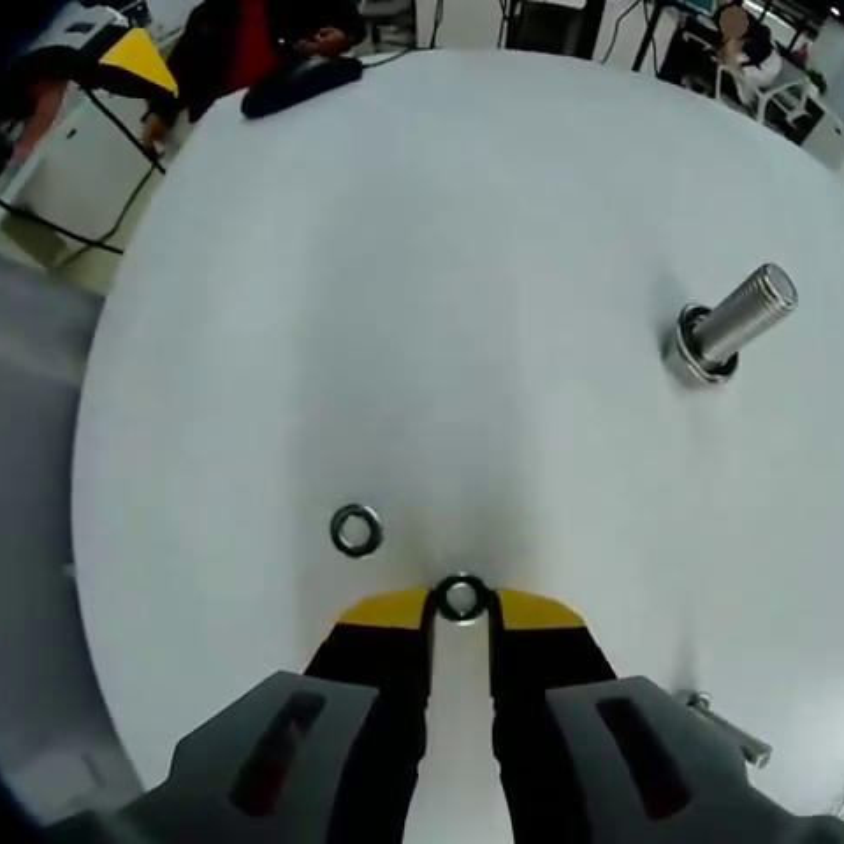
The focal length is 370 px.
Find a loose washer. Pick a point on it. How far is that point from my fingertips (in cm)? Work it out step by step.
Where the fingertips would meet: at (455, 601), depth ≈ 12.5 cm
Loose washer: at (357, 526), depth ≈ 12.6 cm
Forward = object depth - fingertip depth = 12.6 - 12.5 = 0.1 cm
Right of the fingertips ≈ -3.4 cm
Down from the fingertips ≈ -2.8 cm
Total distance = √(forward² + right² + down²) = √(0.1² + (-3.4)² + (-2.8)²) = 4.4 cm
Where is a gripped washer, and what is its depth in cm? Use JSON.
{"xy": [459, 598], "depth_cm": 11.9}
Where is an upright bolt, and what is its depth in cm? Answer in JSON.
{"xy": [730, 326], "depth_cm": 10.2}
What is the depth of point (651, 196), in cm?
16.8
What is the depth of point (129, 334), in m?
0.149
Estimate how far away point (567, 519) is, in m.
0.126
